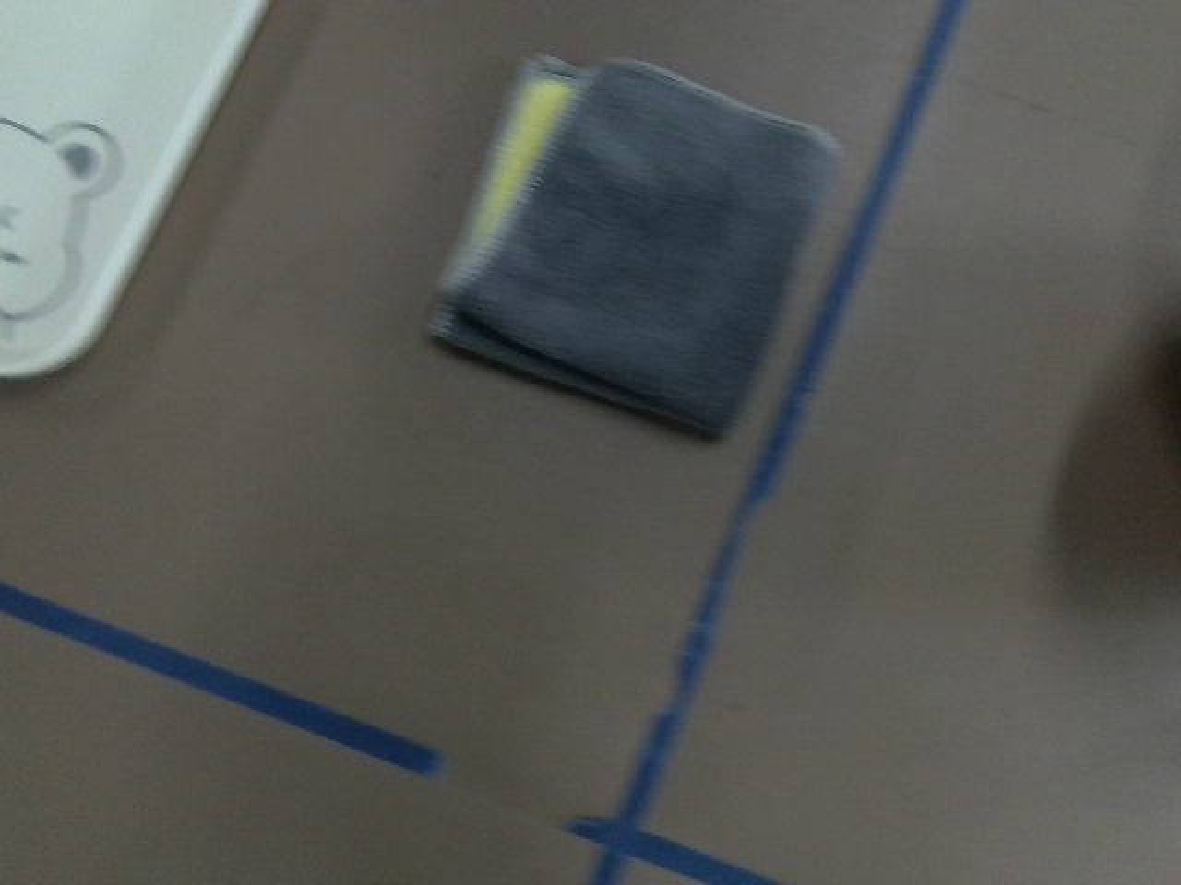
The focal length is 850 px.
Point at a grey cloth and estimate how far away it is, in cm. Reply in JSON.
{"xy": [635, 242], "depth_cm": 32.0}
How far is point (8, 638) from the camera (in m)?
0.307
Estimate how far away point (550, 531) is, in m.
0.319
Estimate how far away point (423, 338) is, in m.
0.327
